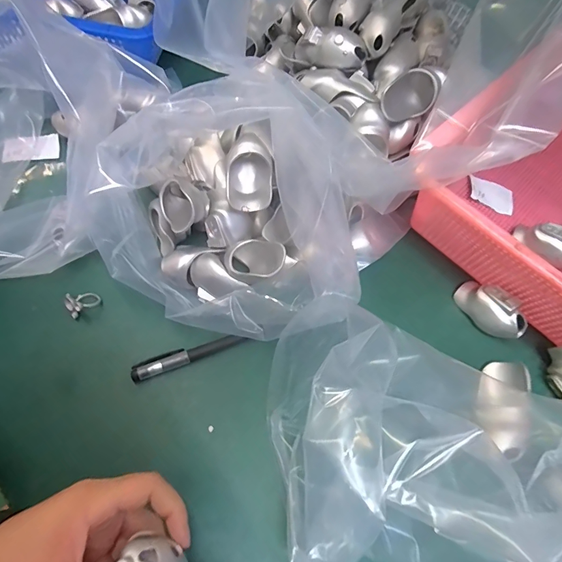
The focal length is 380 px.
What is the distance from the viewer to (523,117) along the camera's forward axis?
0.927 ft

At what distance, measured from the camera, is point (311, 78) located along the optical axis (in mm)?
369

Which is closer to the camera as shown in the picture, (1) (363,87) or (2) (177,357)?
(2) (177,357)

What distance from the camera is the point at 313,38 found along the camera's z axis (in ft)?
1.210

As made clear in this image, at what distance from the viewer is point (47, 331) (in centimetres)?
29.5

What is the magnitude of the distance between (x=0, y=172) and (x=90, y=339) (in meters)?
0.194

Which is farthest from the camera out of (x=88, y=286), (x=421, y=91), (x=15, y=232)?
(x=421, y=91)

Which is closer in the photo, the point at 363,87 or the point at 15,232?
the point at 15,232

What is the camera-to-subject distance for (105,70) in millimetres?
294

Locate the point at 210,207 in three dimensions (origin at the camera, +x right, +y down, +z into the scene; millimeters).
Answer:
(-59, -61, 308)

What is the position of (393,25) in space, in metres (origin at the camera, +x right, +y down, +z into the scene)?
(0.113, -0.258, 0.377)

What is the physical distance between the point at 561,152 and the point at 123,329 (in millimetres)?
537

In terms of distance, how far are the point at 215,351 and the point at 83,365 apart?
0.104 meters

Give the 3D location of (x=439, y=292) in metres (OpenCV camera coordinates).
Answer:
(0.149, 0.010, 0.369)

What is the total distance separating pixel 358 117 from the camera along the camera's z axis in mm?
336

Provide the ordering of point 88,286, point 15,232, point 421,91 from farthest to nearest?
point 421,91
point 88,286
point 15,232

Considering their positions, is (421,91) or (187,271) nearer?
(187,271)

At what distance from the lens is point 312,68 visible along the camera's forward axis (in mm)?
380

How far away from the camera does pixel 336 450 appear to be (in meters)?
0.197

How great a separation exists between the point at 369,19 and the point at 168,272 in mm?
329

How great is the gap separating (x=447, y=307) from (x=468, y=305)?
18 mm

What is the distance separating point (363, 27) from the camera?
0.385 meters

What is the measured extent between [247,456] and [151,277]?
15.9 centimetres
